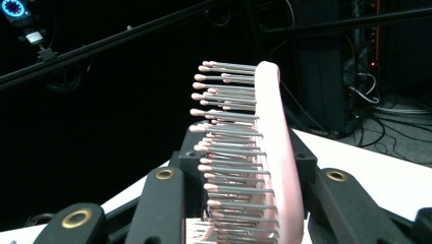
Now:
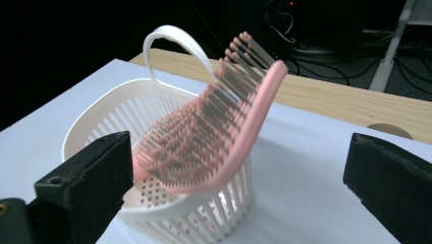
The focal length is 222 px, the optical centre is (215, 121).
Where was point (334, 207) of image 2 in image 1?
out of view
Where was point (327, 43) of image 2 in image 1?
[420, 103]
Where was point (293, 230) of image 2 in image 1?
out of view
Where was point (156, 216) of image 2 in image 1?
out of view
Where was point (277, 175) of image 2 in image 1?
out of view
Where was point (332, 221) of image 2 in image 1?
out of view
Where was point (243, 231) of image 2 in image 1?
out of view
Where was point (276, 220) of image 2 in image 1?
out of view
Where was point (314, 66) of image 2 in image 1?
[403, 127]
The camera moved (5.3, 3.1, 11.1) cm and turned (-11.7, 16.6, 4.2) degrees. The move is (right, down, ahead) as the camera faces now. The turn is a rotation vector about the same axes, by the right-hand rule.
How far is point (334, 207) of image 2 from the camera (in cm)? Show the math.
Same point in image 1: out of view, so can't triangulate
Estimated depth ≈ 19.7 cm
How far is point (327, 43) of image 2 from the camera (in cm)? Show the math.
Same point in image 1: (420, 103)
Lens distortion: small
Corrected for the turn = (420, 103) rotated by (11.7, -16.6, -4.2) degrees = (326, 53)
Disparity in y = 53 − 43 = 10 px
Pixels from centre = 53 − 121 = -68 px
Depth = (focal length × move down − pixels from centre × move ahead) ÷ disparity = (222 × 3.1 − (-68) × 11.1) ÷ 10 = (688.2 − (-754.8)) ÷ 10 = 1443 ÷ 10 = 144.3 cm
